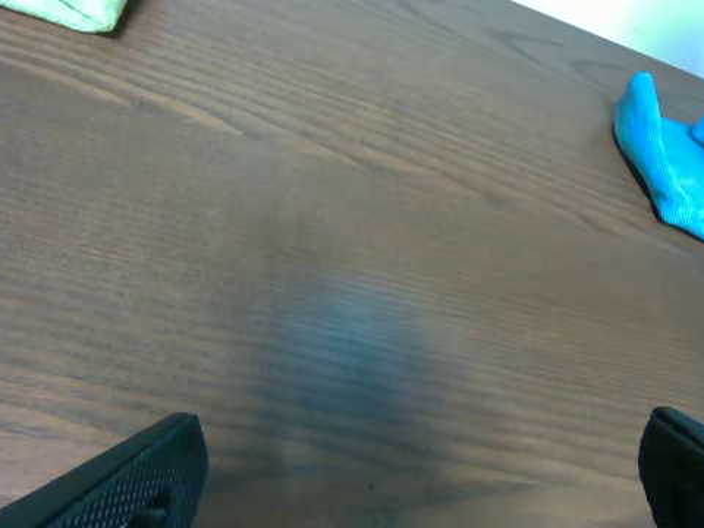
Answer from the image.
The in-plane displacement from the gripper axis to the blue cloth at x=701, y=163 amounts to 26 centimetres right and 4 centimetres down.
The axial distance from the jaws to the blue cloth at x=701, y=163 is 36 centimetres.
